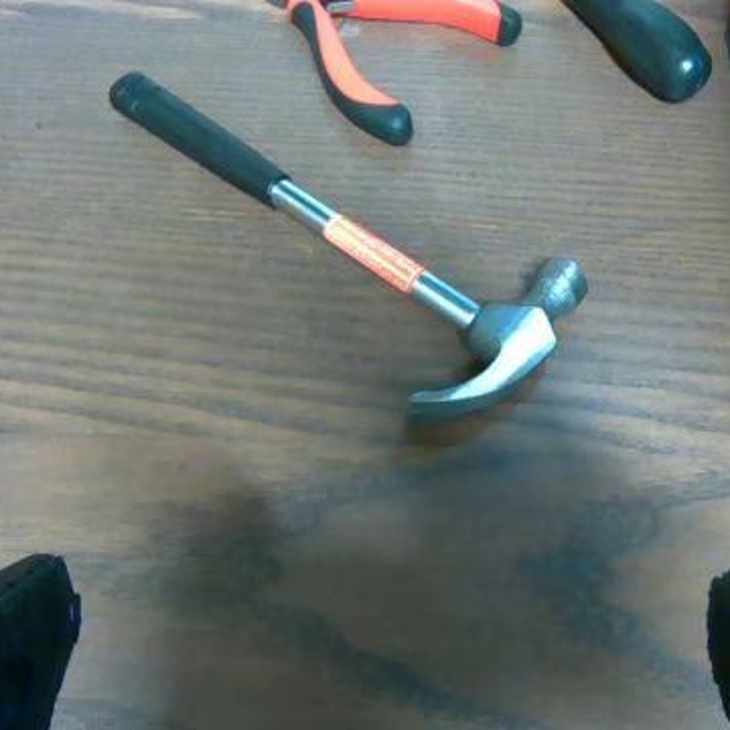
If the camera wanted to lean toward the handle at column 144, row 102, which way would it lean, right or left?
Left.
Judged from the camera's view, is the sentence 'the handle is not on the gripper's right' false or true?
True.
